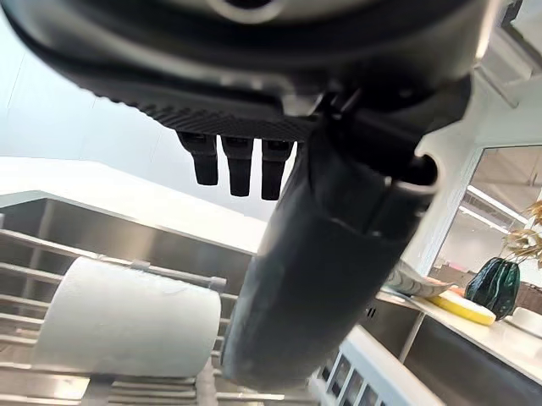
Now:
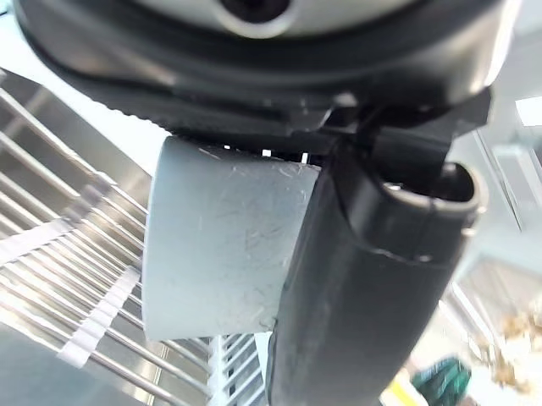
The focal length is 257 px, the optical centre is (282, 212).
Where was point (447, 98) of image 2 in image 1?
on the gripper
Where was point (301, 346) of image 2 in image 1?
on the gripper
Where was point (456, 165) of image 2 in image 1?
on the gripper
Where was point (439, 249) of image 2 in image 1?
on the gripper
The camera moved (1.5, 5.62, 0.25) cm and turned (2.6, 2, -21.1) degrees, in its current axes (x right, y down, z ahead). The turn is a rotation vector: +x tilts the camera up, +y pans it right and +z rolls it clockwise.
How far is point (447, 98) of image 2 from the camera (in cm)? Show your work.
In image 1: it moves with the camera, so can't triangulate
Depth: about 4.8 cm
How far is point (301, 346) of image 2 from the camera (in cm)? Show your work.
In image 1: it moves with the camera, so can't triangulate
Depth: about 6.7 cm
